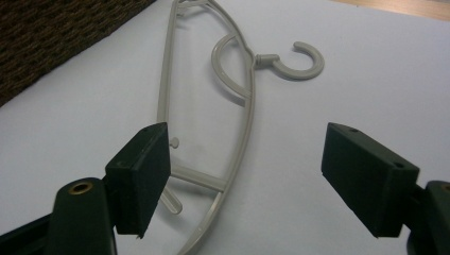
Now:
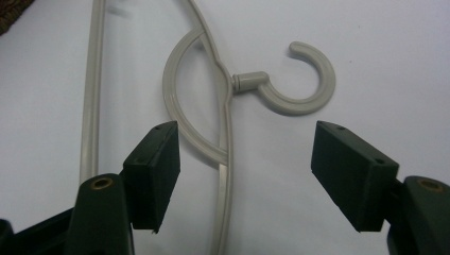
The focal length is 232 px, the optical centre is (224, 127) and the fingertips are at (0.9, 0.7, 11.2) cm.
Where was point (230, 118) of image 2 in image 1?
[254, 78]
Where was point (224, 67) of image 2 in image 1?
[251, 50]
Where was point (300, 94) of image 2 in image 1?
[300, 67]
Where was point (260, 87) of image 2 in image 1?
[273, 62]
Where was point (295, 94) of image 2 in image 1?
[297, 67]
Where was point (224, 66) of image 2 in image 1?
[251, 50]
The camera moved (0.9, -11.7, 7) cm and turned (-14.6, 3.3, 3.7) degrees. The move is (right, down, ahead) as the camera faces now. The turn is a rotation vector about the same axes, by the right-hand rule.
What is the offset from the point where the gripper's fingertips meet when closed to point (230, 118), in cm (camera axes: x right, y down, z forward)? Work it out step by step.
Match in image 1: (254, 78)
Lens distortion: small
Without the rotation = (254, 78) rotated by (14.6, -3.3, -3.7) degrees = (237, 10)
Parallax in y = 10 - 118 = -108 px
Pixels from centre = 10 - 127 = -117 px
Depth = (focal length * move down - pixels from centre * move ahead) / parallax = (232 * (-11.7) - (-117) * 7) / (-108) = (-2714.4 - (-819)) / (-108) = -1895.4 / (-108) = 17.6 cm
Right of the camera = (x - centre x) * depth / focal length = (230 - 224) * 17.6 / 232 = 0.5 cm
Down from the camera = (y - centre y) * depth / focal length = (118 - 127) * 17.6 / 232 = -0.7 cm
Offset = (right, down, depth) - fingertips = (0.5, -0.7, 17.6) - (0.9, 0.7, 11.2) = (-0.4, -1.4, 6.4) cm
Between the fingers? no
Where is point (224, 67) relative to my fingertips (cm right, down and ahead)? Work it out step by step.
Match in image 1: (251, 50)
Lens distortion: small
Without the rotation = (251, 50) rotated by (14.6, -3.3, -3.7) degrees = (232, -24)
Parallax in y = -24 - 67 = -91 px
Pixels from centre = -24 - 127 = -151 px
Depth = (focal length * move down - pixels from centre * move ahead) / parallax = (232 * (-11.7) - (-151) * 7) / (-91) = (-2714.4 - (-1057)) / (-91) = -1657.4 / (-91) = 18.2 cm
Right of the camera = (x - centre x) * depth / focal length = (224 - 224) * 18.2 / 232 = 0.0 cm
Down from the camera = (y - centre y) * depth / focal length = (67 - 127) * 18.2 / 232 = -4.7 cm
Offset = (right, down, depth) - fingertips = (0.0, -4.7, 18.2) - (0.9, 0.7, 11.2) = (-0.9, -5.4, 7.0) cm
Between the fingers? no
